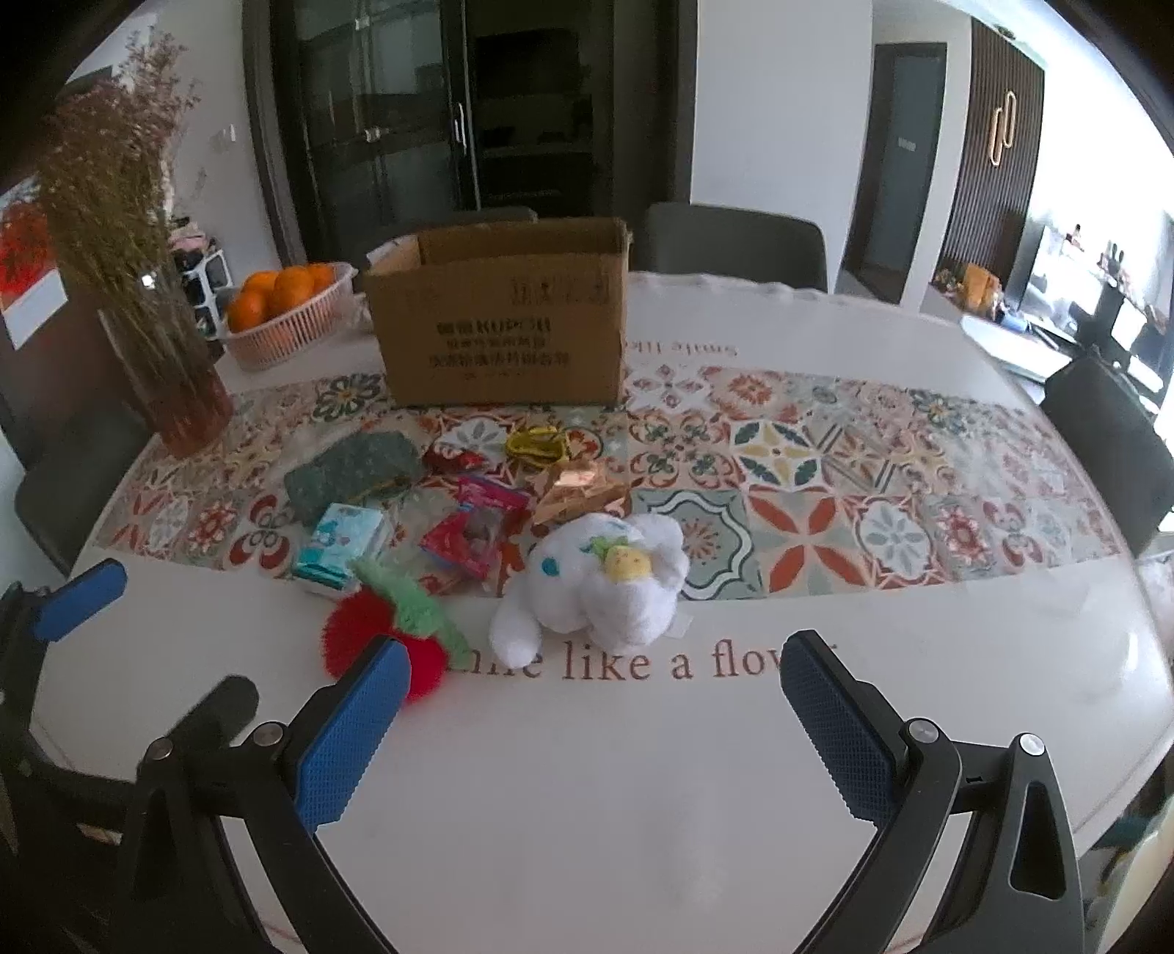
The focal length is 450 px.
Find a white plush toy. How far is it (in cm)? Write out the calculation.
Location: (605, 574)
Edges: (503, 597), (687, 572)
Size in pixels = sqrt((687 - 503)^2 + (597 - 572)^2) = 186 px
True size: about 10.7 cm
Distance from the camera = focal length * true size / size in pixels = 450 * 10.7 / 186 = 25.9 cm
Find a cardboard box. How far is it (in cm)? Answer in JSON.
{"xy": [495, 312], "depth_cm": 35.1}
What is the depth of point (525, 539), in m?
0.330
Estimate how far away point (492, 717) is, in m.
0.243
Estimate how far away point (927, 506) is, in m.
0.345
